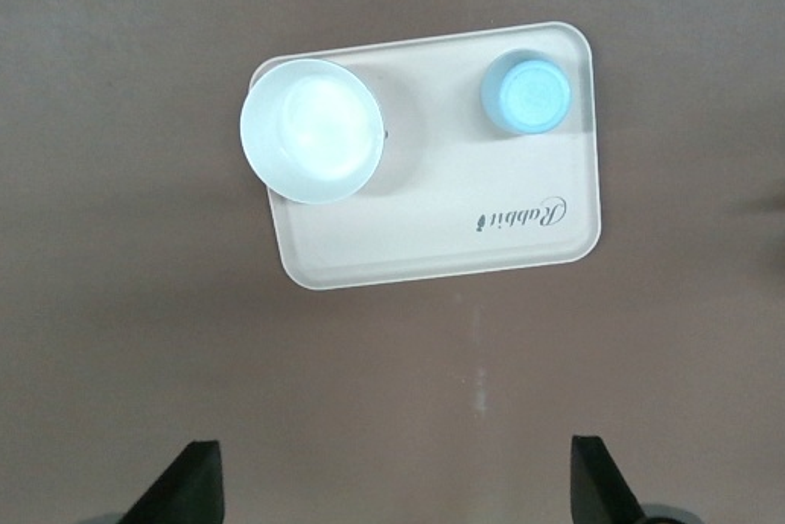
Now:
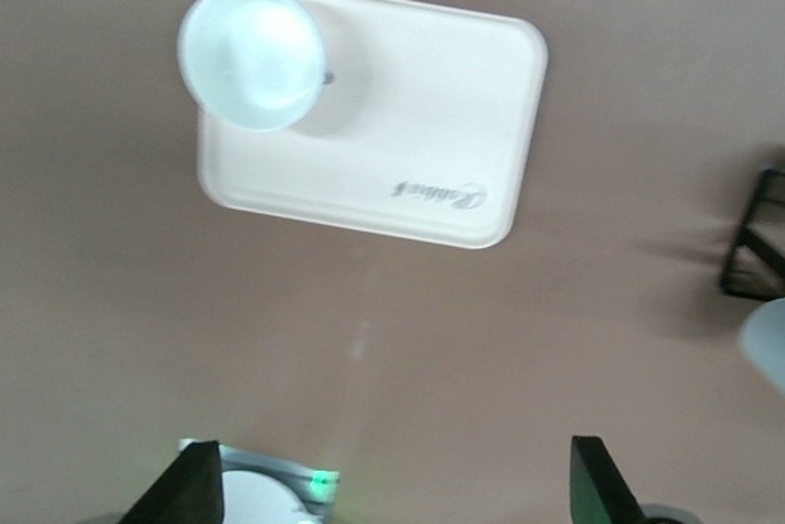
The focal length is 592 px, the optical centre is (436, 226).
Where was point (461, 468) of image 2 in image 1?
hidden
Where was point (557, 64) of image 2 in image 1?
[603, 53]
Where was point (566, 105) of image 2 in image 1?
[623, 90]
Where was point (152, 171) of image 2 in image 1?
[235, 275]
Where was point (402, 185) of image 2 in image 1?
[482, 218]
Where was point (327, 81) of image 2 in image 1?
[386, 135]
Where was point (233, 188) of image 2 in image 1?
[319, 269]
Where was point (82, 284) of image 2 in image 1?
[190, 410]
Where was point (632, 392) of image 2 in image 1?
[777, 365]
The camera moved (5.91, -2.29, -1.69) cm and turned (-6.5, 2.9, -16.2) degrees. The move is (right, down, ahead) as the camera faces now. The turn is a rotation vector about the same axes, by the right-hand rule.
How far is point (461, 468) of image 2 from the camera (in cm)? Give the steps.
Same point in image 1: hidden, so can't triangulate
Depth by eye ~ 70.3 cm
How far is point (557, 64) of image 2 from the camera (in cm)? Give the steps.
Same point in image 1: (603, 53)
Lens distortion: small
Corrected for the turn = (603, 53) rotated by (6.5, -2.9, 16.2) degrees = (629, 33)
Parallax in x = 629 - 557 = 72 px
Pixels from centre = 629 - 436 = 193 px
Depth = (focal length * move right - pixels from centre * move ahead) / parallax = (592 * 5.91 - 193 * (-1.69)) / 72 = (3498.72 - (-326.17)) / 72 = 3824.89 / 72 = 53.1 cm
